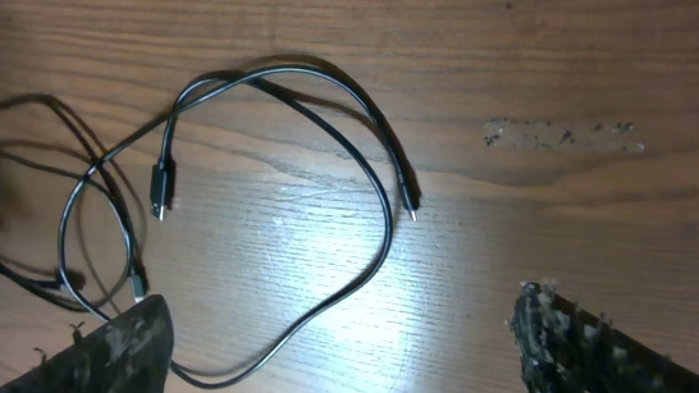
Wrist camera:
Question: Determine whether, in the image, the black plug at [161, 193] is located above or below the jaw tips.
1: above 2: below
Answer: 1

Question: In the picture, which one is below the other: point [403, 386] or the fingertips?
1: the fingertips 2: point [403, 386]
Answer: 2

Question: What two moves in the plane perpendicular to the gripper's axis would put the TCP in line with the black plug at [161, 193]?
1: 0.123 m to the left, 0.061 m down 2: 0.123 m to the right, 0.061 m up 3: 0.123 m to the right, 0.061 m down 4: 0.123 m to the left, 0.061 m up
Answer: 1

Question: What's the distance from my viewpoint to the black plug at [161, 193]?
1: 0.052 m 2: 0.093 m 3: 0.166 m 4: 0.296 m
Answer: 4

